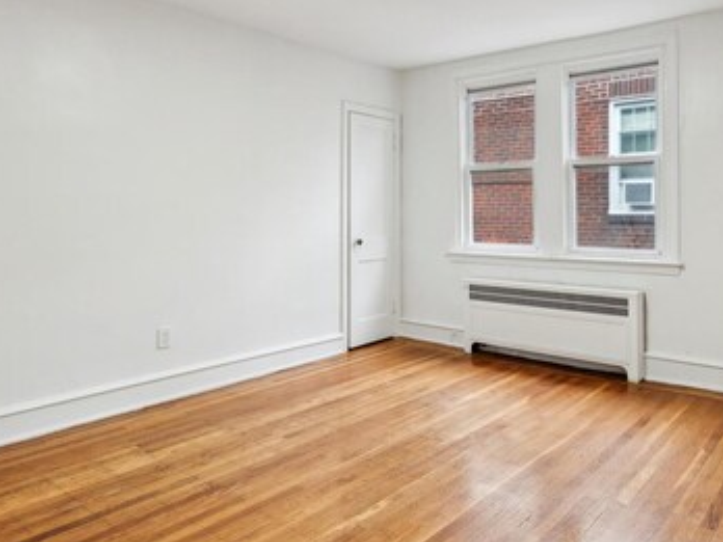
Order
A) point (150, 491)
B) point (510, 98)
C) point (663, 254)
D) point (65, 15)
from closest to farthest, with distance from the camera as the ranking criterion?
1. point (150, 491)
2. point (65, 15)
3. point (663, 254)
4. point (510, 98)

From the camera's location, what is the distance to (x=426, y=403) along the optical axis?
3967 millimetres

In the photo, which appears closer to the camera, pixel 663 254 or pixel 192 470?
pixel 192 470

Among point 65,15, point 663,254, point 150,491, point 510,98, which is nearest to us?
point 150,491

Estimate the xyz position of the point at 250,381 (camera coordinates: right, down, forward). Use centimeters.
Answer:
(-81, 80, 455)

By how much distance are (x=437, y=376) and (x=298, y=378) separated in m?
1.06

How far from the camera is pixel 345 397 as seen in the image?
412cm

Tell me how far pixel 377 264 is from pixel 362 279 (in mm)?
247

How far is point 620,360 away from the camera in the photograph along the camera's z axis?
4.38 meters

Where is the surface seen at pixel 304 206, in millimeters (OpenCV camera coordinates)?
(-464, -547, 4939)

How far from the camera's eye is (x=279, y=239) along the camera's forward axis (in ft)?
15.6

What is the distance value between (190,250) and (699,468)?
129 inches

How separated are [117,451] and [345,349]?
2424 mm

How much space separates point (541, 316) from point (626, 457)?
1.82m

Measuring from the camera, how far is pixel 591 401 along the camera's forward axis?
3950 mm

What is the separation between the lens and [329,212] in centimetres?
515

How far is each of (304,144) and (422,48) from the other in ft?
4.28

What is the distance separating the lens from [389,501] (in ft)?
8.76

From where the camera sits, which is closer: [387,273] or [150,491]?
[150,491]

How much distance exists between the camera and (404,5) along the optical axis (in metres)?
3.82

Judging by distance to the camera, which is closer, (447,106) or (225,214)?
(225,214)

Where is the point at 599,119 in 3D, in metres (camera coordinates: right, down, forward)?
(1.92, -1.22, 4.61)

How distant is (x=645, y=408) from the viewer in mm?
3801
